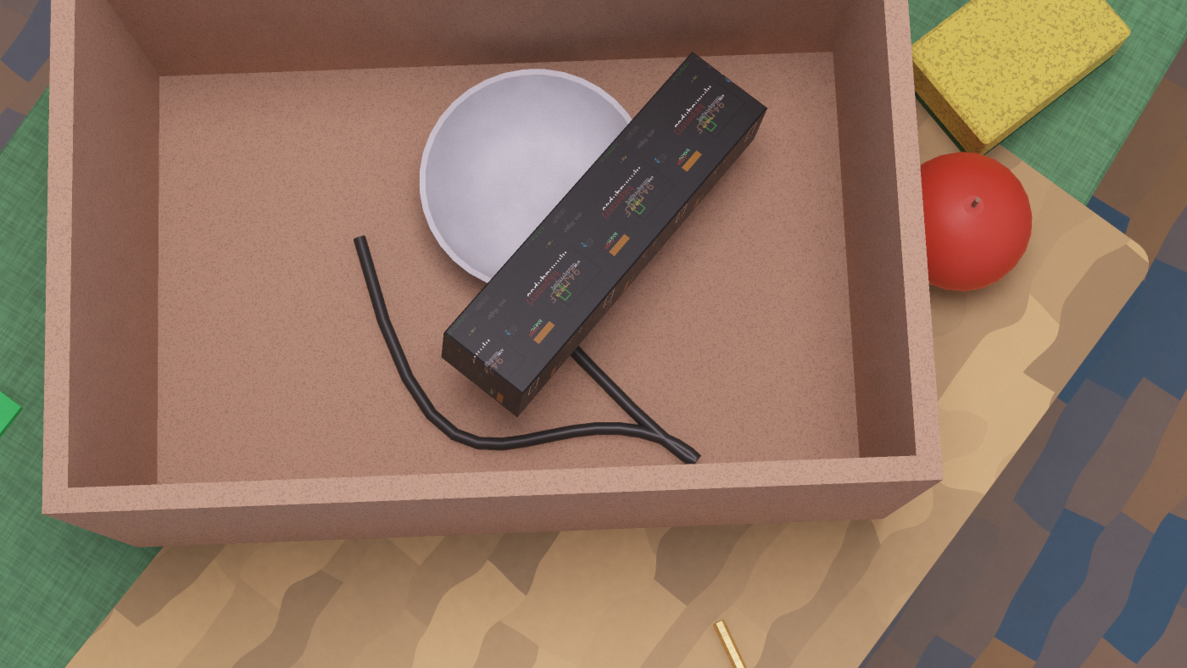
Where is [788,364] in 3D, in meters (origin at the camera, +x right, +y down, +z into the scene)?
(0.100, 0.016, 0.984)

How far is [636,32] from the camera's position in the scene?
97.7 centimetres

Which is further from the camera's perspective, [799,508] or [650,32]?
[650,32]

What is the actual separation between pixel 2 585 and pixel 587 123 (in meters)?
0.38

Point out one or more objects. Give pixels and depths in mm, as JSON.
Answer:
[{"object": "bowl", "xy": [510, 160], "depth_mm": 1001}, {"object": "sponge", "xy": [1009, 64], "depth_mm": 980}]

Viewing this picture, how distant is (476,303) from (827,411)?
202mm

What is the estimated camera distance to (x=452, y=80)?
1.01 m

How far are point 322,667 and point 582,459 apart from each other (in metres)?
0.17

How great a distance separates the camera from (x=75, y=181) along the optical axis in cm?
83.7

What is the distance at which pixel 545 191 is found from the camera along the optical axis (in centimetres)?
99.8

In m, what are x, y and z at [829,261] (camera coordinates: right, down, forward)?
(0.123, -0.038, 0.995)

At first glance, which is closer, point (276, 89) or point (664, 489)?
point (664, 489)

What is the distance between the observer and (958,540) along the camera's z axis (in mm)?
1713

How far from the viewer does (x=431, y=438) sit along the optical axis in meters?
0.98

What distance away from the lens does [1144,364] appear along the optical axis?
1744mm

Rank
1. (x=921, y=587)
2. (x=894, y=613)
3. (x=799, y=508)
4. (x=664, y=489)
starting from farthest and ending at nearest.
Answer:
1. (x=921, y=587)
2. (x=894, y=613)
3. (x=799, y=508)
4. (x=664, y=489)

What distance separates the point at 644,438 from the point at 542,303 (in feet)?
0.37

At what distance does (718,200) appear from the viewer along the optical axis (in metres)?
1.00
